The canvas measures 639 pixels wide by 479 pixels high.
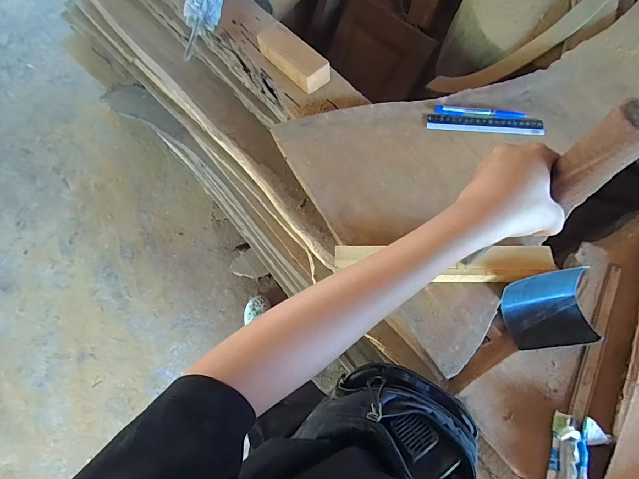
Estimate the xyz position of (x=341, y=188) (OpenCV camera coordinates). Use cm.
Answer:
(3.4, -8.0, 51.8)

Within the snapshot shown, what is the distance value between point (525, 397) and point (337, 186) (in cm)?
37.9

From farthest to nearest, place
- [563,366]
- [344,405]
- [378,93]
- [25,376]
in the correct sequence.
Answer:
1. [25,376]
2. [378,93]
3. [563,366]
4. [344,405]

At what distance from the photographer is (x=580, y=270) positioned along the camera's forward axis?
418 mm

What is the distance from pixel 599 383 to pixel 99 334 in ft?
4.957

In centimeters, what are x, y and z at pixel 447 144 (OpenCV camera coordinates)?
(21.1, -15.7, 54.1)

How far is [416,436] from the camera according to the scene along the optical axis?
34.6cm

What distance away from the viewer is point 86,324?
50.74 inches

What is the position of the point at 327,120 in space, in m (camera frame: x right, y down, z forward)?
(0.014, -0.210, 0.576)

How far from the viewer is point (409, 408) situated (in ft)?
1.178

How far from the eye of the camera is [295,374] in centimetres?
20.9

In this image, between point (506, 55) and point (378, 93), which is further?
point (378, 93)

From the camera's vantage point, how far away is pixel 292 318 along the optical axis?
215 mm

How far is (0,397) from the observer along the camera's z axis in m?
1.236

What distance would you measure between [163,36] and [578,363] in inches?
44.17

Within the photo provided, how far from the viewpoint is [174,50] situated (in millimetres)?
866

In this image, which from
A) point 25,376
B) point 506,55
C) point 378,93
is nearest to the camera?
point 506,55

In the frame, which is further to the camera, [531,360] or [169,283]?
[169,283]

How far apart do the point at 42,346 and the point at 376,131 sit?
1494mm

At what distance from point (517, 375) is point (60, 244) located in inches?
66.36

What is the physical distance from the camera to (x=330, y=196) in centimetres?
51.3

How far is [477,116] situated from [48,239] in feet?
5.523

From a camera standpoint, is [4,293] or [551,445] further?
[4,293]
